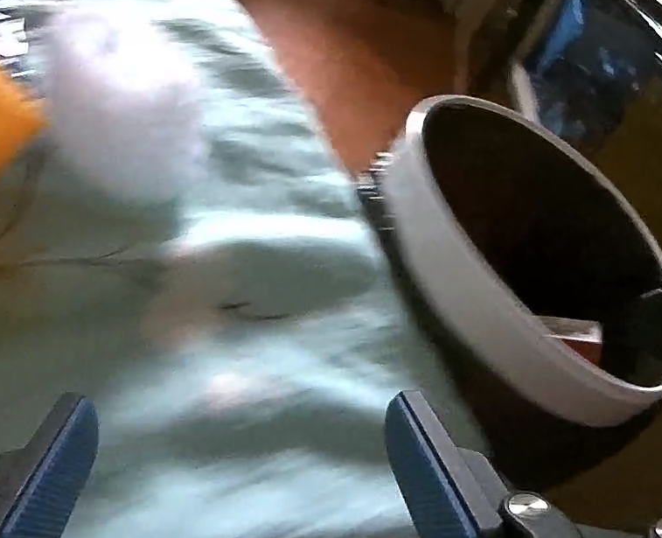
Q: Find the depth of the surface at (63, 484). [cm] Round it.
A: 9
Q: Depth of the surface at (422, 348) from the viewer in cm? Round it.
A: 21
Q: How far does the surface at (306, 121) lie from the point of view of this shot in cm? Round it.
A: 27
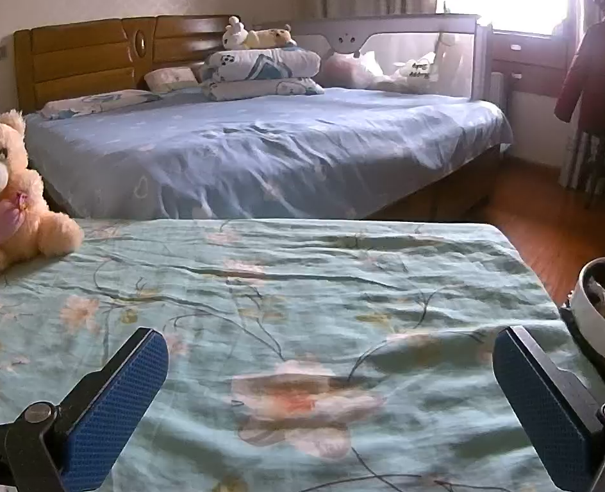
Q: Find the depth of the surface at (188, 195). [cm] Round it.
A: 62
Q: Depth of the surface at (166, 1) from the viewer in cm? Round it.
A: 230
Q: How far does the surface at (108, 217) lie from the point of view of this shot in cm? Round it.
A: 64
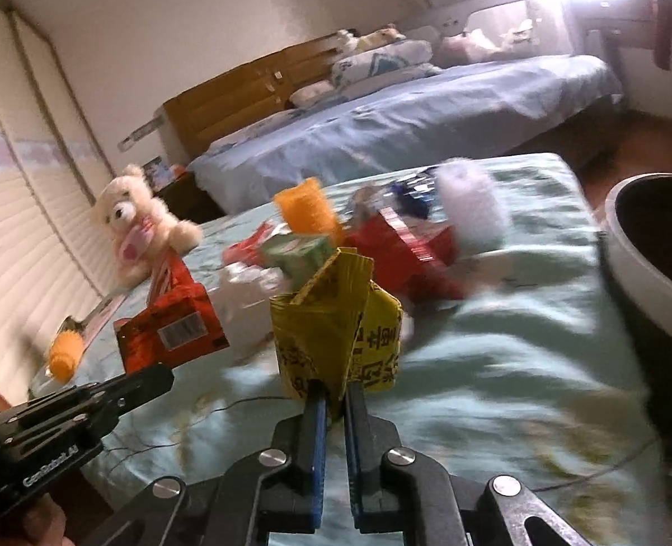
Q: Find the depth of the surface at (411, 238). [cm] Round it.
A: 21
Q: Depth of the surface at (407, 68) from the viewer in cm? Round it.
A: 163
Q: How far does the surface at (468, 190) lie from the point of view of this shot in cm? Round it.
A: 25
